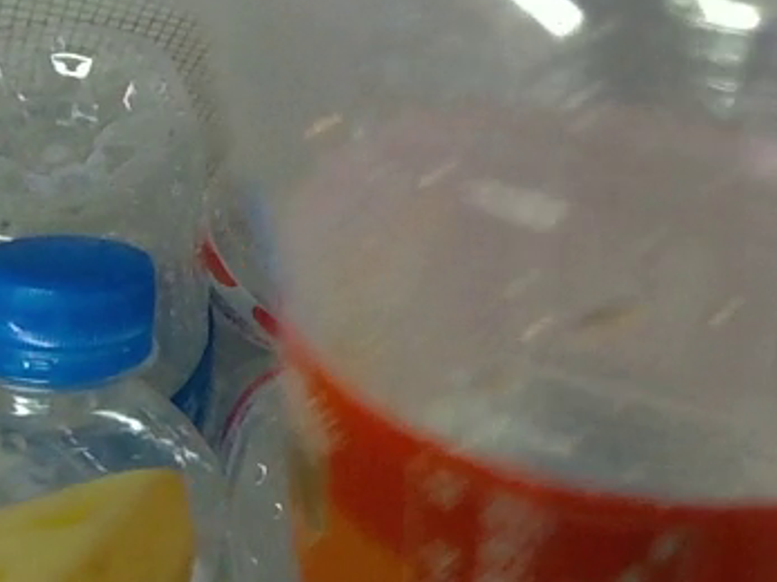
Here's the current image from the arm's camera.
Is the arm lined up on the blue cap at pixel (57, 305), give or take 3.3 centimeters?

no

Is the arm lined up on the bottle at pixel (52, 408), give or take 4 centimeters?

no

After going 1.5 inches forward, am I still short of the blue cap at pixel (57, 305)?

yes

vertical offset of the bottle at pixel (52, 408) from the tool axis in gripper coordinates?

down by 2.8 centimeters

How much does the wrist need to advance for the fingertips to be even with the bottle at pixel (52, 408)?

about 4.7 centimeters

